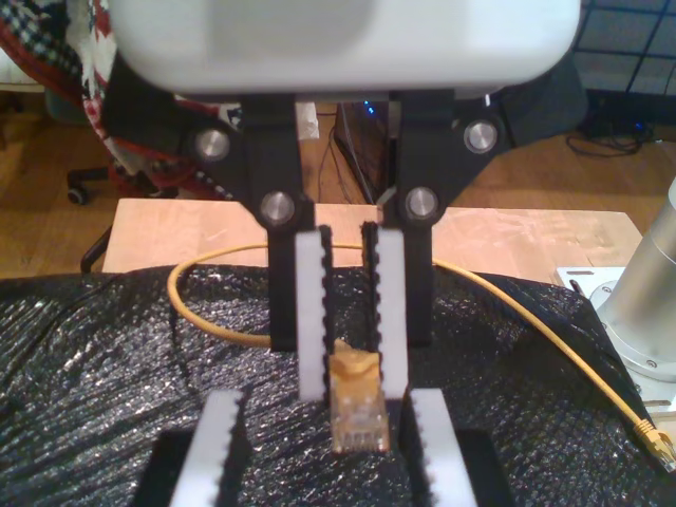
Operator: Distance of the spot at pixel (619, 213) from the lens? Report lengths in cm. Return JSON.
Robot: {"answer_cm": 81.6}
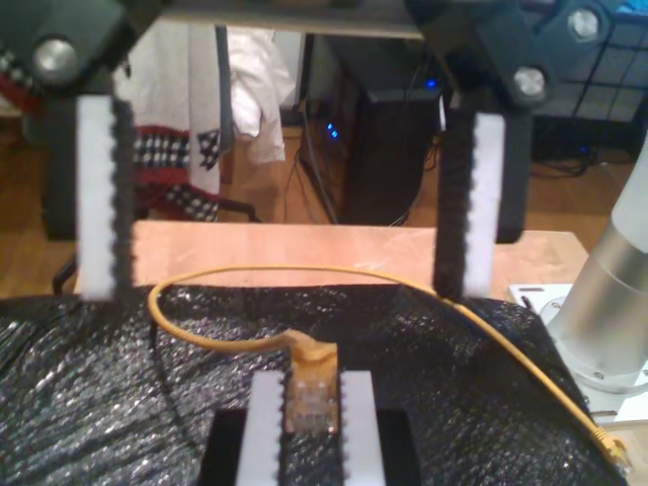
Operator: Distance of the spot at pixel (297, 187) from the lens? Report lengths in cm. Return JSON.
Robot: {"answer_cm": 204.7}
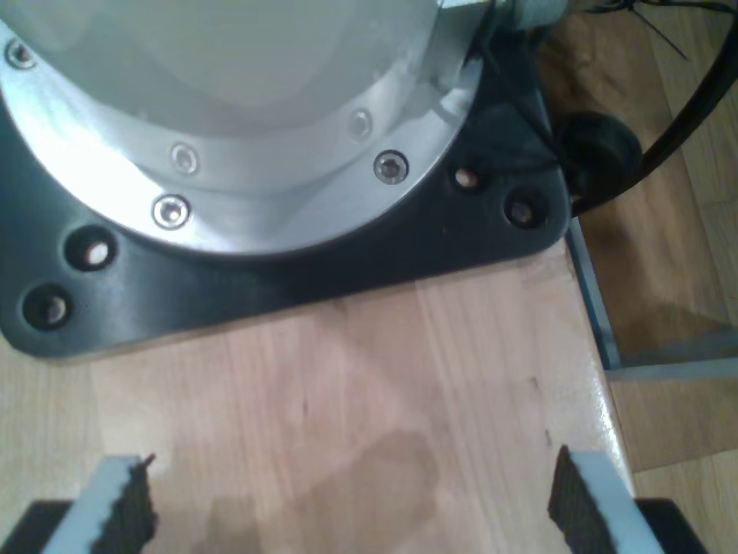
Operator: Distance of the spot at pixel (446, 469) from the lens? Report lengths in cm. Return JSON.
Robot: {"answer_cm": 18.3}
